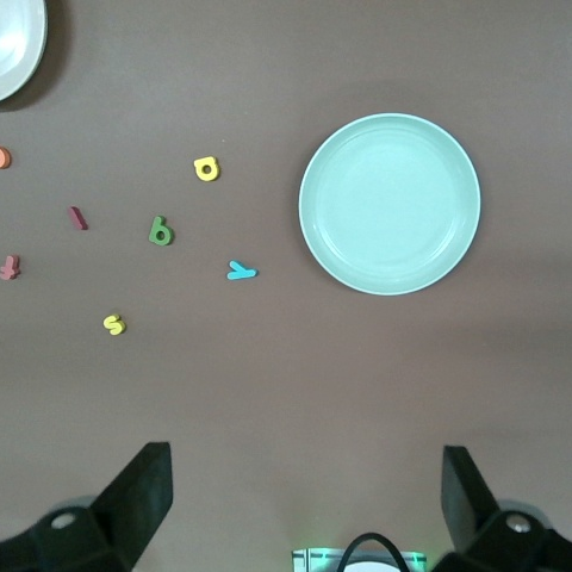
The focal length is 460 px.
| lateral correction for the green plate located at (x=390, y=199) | right |
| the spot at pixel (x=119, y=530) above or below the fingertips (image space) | below |
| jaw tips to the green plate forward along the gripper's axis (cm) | 37.7 |
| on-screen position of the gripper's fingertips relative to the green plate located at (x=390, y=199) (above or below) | below |
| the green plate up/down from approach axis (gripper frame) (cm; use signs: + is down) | -11.7 |
